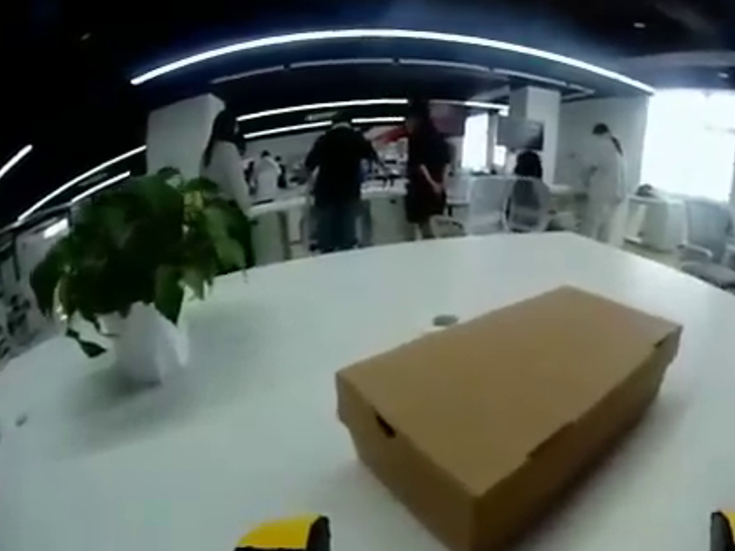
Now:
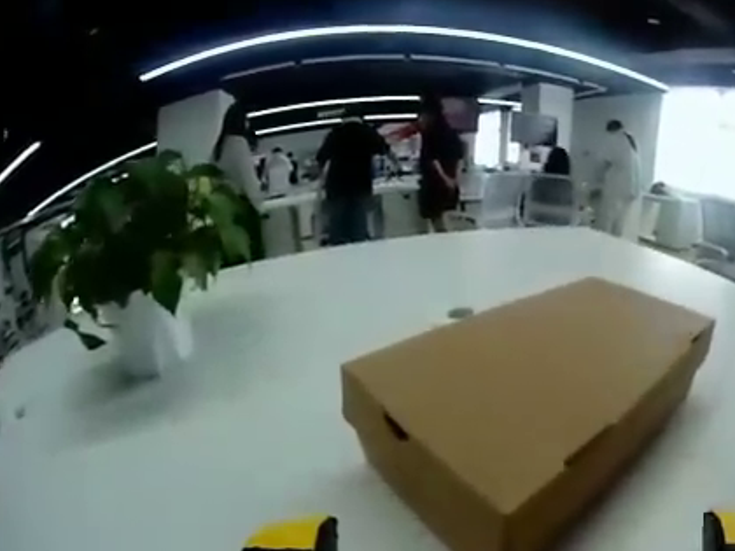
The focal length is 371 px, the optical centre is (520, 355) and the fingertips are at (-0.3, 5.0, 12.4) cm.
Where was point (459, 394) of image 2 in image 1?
[441, 397]
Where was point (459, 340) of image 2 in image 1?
[445, 347]
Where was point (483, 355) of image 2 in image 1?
[464, 362]
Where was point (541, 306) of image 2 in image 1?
[520, 315]
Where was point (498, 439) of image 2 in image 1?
[473, 435]
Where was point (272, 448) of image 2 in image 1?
[271, 449]
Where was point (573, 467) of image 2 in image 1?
[536, 459]
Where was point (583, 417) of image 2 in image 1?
[549, 415]
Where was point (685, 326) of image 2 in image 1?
[650, 331]
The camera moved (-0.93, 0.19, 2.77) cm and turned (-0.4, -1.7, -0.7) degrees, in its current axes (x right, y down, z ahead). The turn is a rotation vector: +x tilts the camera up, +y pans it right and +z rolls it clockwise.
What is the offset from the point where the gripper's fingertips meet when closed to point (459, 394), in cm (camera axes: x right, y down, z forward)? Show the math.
Same point in image 1: (441, 397)
Lens distortion: small
With the camera's turn undone = (441, 397) rotated by (0.4, 1.7, 0.7) degrees = (452, 393)
Disparity in x = 452 - 459 = -7 px, too small to triangulate
Depth ≈ 20.8 cm
Right of the camera = (x - centre x) · depth / focal length = (459 - 520) · 20.8 / 371 = -3.4 cm
Down from the camera = (y - centre y) · depth / focal length = (394 - 355) · 20.8 / 371 = 2.2 cm
Offset = (right, down, depth) - fingertips = (-3.4, 2.2, 20.8) - (-0.3, 5.0, 12.4) = (-3.1, -2.8, 8.4) cm
Between the fingers? no
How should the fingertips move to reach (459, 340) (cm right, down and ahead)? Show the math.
Same point in image 1: (445, 347)
Lens distortion: small
With the camera's turn undone = (445, 347) rotated by (0.4, 1.7, 0.7) degrees = (456, 344)
Disparity in y = 344 - 340 = 4 px, too small to triangulate
Depth ≈ 26.4 cm
Right of the camera = (x - centre x) · depth / focal length = (459 - 520) · 26.4 / 371 = -4.3 cm
Down from the camera = (y - centre y) · depth / focal length = (340 - 355) · 26.4 / 371 = -1.1 cm
Offset = (right, down, depth) - fingertips = (-4.3, -1.1, 26.4) - (-0.3, 5.0, 12.4) = (-4.0, -6.1, 14.0) cm
Between the fingers? no
